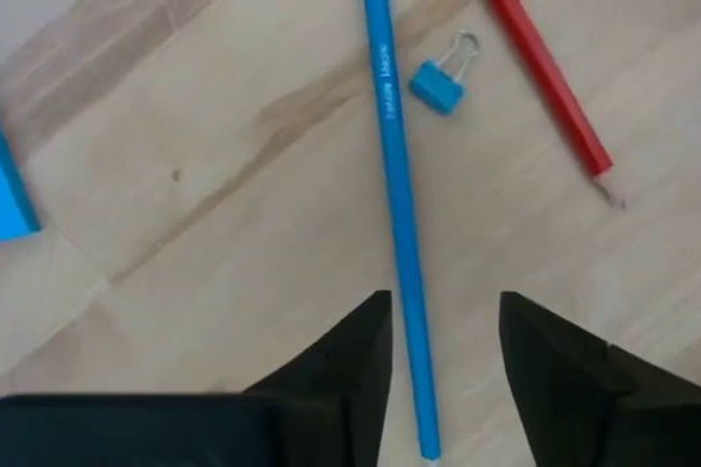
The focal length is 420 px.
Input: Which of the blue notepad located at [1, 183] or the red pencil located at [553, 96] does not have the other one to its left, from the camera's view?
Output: the blue notepad
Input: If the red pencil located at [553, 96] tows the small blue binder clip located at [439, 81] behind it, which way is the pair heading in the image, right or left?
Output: right
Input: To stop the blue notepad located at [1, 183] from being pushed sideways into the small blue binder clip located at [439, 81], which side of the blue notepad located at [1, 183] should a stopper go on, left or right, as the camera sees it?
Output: right
